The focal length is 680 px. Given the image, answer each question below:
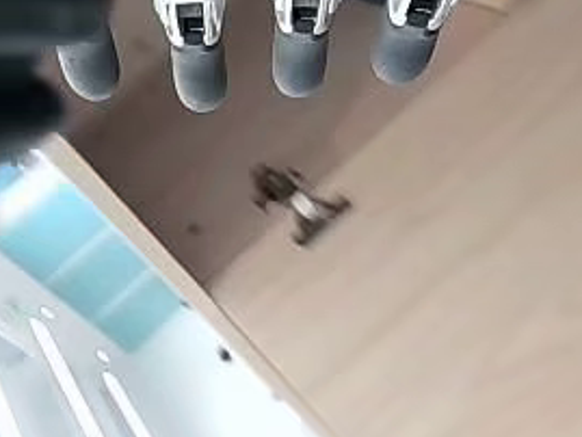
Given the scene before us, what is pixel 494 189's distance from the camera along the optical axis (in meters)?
0.619

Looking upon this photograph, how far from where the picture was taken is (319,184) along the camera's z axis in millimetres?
661

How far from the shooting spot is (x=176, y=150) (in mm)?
709

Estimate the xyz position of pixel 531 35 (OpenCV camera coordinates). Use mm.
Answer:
(217, -169, 685)

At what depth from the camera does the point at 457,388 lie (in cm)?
54.7

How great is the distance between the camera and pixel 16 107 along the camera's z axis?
2.91 inches

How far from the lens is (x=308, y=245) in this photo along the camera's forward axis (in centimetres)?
62.5

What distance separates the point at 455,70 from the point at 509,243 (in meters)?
0.187

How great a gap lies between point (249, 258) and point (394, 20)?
46.1cm

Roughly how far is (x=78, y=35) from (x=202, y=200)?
1.971ft

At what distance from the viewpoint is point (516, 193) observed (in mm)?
614

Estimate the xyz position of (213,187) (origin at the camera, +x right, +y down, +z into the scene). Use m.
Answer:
(-0.079, -0.032, 0.681)

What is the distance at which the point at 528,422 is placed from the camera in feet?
1.741

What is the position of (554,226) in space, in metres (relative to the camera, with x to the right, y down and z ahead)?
(0.207, 0.007, 0.596)

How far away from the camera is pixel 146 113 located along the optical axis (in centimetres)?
73.9
